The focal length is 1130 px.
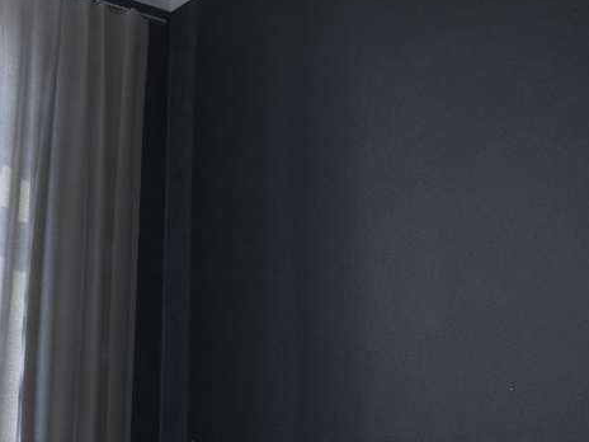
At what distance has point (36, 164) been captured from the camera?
4263 mm

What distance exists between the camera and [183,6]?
5009 millimetres

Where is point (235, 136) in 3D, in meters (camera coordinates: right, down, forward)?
(-0.24, -0.34, 4.52)

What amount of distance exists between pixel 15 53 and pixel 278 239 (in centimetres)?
126

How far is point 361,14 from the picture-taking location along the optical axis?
4.03 m

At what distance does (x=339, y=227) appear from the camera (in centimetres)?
394

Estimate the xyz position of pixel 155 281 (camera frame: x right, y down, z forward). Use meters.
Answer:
(-0.58, 0.25, 4.72)

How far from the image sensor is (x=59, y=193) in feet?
14.1

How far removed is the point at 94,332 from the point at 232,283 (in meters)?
0.56

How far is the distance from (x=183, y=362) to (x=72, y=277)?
2.02ft

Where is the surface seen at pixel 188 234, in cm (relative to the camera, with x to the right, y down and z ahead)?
(-44, 6, 467)

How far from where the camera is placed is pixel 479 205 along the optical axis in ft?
11.4

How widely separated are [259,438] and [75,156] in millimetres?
1283

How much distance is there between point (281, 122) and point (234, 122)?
31 cm

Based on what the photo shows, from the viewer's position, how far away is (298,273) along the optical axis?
13.3ft

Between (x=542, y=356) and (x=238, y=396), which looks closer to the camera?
(x=542, y=356)

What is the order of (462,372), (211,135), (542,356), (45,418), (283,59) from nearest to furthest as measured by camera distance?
1. (542,356)
2. (462,372)
3. (45,418)
4. (283,59)
5. (211,135)

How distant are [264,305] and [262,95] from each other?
834mm

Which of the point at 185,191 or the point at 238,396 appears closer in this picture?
the point at 238,396

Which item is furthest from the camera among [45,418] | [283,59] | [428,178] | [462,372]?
[283,59]

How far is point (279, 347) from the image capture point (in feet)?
13.4

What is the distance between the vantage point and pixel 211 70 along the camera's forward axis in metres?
4.74

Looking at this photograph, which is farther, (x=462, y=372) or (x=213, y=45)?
(x=213, y=45)
